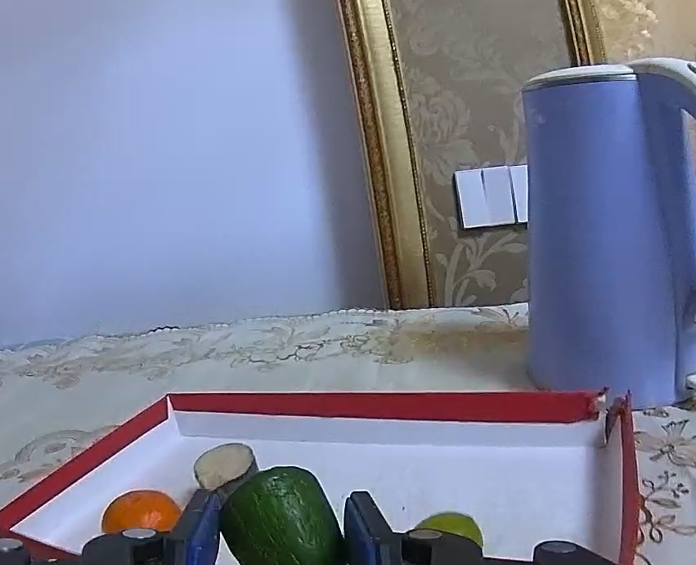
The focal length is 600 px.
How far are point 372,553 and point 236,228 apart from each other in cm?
98.2

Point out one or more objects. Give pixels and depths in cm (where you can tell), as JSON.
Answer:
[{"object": "blue kettle", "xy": [628, 231], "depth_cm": 37.2}, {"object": "green round fruit", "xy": [448, 527]}, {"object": "dark green oval fruit", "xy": [285, 535], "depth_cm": 11.8}]

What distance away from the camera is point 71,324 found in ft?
3.539

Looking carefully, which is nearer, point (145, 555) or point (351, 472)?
point (145, 555)

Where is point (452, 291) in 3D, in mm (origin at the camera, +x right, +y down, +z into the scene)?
(167, 12, 971)

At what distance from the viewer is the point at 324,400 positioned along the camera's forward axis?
1.319 ft

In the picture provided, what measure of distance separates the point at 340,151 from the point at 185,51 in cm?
32.6

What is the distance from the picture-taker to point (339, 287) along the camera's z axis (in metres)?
1.065

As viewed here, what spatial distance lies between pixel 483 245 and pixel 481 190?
0.087 m

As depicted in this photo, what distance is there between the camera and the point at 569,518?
0.907 feet

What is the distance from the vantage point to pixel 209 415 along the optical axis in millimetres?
435

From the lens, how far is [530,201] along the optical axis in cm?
44.3

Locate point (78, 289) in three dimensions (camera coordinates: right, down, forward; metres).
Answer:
(-0.501, 0.004, 1.067)

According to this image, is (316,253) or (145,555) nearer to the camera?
(145,555)

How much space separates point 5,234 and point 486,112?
89.7cm

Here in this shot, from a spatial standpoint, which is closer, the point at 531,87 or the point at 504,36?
the point at 531,87

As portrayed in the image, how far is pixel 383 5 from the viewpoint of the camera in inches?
34.72

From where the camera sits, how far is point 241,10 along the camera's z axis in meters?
0.981
